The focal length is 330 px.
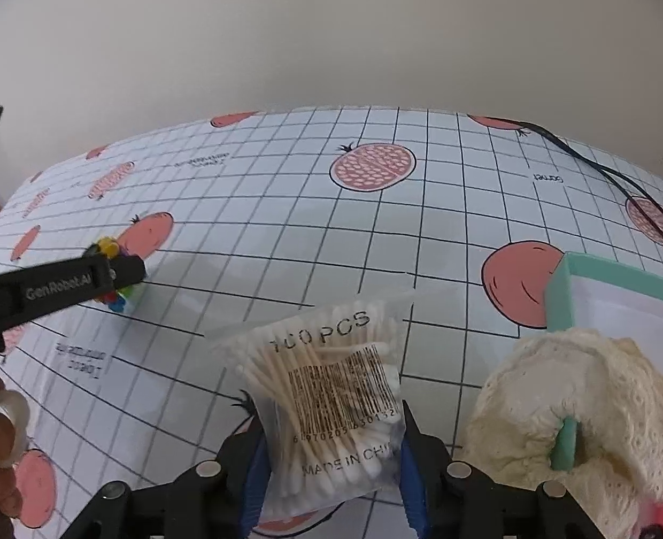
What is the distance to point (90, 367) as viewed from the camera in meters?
0.173

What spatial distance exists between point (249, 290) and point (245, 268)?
18mm

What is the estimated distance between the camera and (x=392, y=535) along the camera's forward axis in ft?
0.327

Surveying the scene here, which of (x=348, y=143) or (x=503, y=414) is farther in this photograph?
(x=348, y=143)

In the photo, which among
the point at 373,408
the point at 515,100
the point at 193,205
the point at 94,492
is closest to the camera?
the point at 373,408

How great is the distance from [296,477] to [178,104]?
546 mm

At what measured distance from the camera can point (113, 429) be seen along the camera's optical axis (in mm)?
144

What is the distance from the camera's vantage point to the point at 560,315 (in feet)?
0.427

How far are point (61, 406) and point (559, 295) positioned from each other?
31.3 cm

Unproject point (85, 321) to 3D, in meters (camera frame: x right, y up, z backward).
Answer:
(-0.188, -0.032, -0.199)

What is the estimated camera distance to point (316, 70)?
37.2 cm

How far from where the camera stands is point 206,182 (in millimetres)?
274

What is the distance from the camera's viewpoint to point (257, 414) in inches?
3.92

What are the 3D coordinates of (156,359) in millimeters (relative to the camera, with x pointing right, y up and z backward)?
(-104, -50, -169)

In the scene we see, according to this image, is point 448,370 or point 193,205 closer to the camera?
point 448,370

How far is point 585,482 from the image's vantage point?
0.215ft

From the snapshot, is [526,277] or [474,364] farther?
[526,277]

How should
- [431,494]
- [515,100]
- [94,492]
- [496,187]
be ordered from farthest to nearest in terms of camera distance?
1. [515,100]
2. [496,187]
3. [94,492]
4. [431,494]

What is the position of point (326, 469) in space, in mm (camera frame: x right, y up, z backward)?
(-1, -59, -85)

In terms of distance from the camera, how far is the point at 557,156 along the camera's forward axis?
0.240 metres

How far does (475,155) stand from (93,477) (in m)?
0.356

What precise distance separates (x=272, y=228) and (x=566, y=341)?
18.4cm

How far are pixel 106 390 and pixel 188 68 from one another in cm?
45.0
